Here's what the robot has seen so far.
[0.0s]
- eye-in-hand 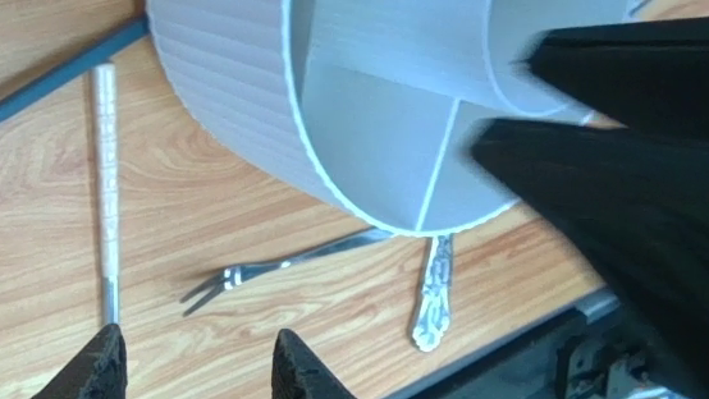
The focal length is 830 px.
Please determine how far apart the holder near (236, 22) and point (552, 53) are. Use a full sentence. The distance separating the holder near (236, 22) and point (552, 53) is roughly 3.1 in.
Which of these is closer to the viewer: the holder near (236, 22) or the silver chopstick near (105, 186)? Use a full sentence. Comparing how far the holder near (236, 22) and the silver chopstick near (105, 186) are from the camera, the nearer is the holder.
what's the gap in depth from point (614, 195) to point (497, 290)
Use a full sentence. Seen from the camera, point (497, 290) lies further off than point (614, 195) by about 12.2 in.
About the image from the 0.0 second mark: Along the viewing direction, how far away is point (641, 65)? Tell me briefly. Point (641, 65) appears at a camera distance of 7.3 in.
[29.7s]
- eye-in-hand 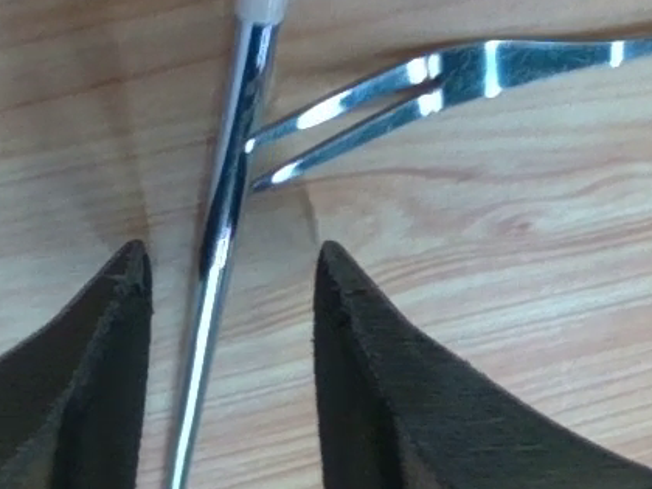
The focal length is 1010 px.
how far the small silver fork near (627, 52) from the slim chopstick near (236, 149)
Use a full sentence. Taking depth into account, the small silver fork near (627, 52) and the slim chopstick near (236, 149) are 2.2 in apart.
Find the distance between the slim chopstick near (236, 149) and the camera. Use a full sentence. The estimated depth of the slim chopstick near (236, 149) from the camera is 5.5 in.
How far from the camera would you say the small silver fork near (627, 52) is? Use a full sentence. Relative to the camera, the small silver fork near (627, 52) sits at a depth of 5.6 in.
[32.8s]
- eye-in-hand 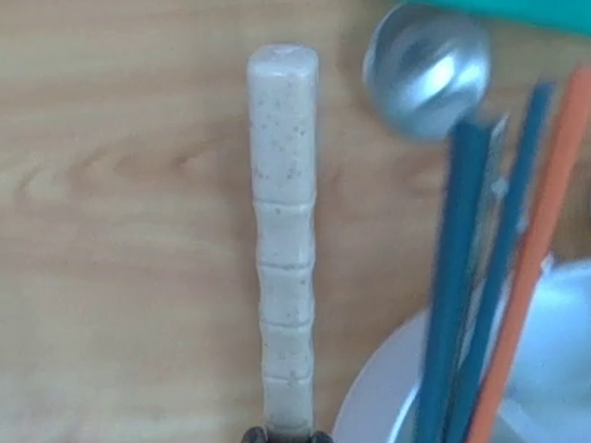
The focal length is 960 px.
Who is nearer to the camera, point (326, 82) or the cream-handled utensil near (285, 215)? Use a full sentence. Comparing point (326, 82) and the cream-handled utensil near (285, 215), the smaller distance from the camera belongs to the cream-handled utensil near (285, 215).
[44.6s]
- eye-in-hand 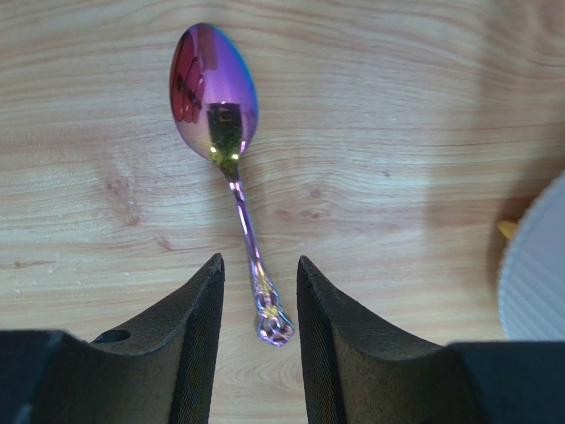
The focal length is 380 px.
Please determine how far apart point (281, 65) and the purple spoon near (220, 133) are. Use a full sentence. The distance of point (281, 65) from the purple spoon near (220, 133) is about 1.5 in.
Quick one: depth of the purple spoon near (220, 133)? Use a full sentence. Relative to the camera, the purple spoon near (220, 133) sits at a depth of 5.9 in.
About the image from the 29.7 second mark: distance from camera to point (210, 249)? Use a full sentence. By my estimate, point (210, 249) is 6.0 in from the camera.
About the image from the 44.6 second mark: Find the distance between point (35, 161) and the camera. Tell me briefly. Along the camera's viewing axis, point (35, 161) is 6.6 in out.
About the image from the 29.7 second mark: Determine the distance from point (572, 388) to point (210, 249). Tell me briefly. The distance of point (572, 388) from point (210, 249) is about 3.0 in.
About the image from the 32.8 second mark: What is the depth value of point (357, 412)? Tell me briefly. In camera coordinates, point (357, 412) has a depth of 12.1 in.
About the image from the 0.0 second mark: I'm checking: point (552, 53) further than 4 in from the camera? yes
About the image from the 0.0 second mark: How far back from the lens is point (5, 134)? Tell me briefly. Measured from the camera, point (5, 134) is 10.2 in away.
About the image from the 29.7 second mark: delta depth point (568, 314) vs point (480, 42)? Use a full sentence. Along the optical axis, point (568, 314) is offset behind point (480, 42) by 1.5 in.
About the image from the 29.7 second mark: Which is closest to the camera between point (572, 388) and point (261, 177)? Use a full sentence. Comparing point (572, 388) with point (261, 177), the nearer to the camera is point (261, 177).
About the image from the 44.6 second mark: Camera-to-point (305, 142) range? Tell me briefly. The z-distance from the camera to point (305, 142) is 6.8 in.
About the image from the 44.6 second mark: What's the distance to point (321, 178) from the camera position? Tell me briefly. From the lens, point (321, 178) is about 7.1 in away.
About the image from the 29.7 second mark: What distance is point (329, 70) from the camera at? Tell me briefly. Looking through the camera, point (329, 70) is about 5.4 in away.
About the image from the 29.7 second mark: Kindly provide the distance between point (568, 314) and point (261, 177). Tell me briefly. Point (568, 314) and point (261, 177) are 2.4 in apart.
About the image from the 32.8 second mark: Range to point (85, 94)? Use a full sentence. From where the picture was taken, point (85, 94) is about 13.7 in away.
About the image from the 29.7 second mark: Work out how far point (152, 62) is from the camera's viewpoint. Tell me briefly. Along the camera's viewing axis, point (152, 62) is 5.2 in out.
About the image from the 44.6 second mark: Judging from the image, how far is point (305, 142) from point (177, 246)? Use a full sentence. In the real scene, point (305, 142) and point (177, 246) are separated by 3.2 in, point to point.
